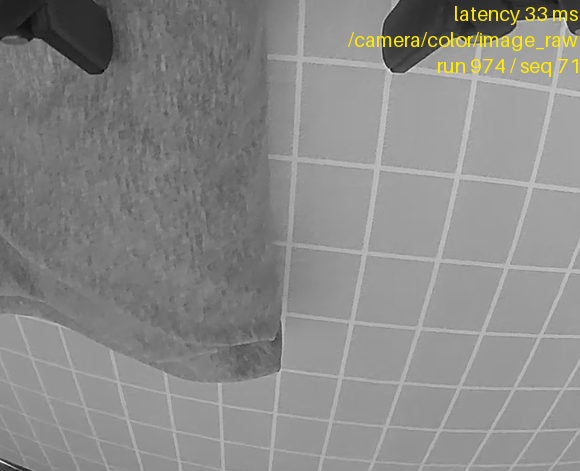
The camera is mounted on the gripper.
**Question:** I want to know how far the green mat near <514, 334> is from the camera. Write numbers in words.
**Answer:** Twenty-eight centimetres.

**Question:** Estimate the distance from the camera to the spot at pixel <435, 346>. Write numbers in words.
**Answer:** Twenty-nine centimetres.

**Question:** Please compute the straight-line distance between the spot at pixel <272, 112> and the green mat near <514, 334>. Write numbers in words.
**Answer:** Nineteen centimetres.

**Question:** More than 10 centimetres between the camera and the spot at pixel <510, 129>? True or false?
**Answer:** True.

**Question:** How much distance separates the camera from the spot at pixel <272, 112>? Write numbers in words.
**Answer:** Twenty-two centimetres.

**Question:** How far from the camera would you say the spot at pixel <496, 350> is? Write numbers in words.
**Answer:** Twenty-eight centimetres.

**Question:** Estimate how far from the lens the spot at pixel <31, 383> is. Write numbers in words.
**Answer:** Thirty-seven centimetres.

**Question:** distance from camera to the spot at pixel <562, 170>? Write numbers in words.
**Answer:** Twenty-two centimetres.

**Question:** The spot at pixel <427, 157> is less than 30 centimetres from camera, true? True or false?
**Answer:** True.

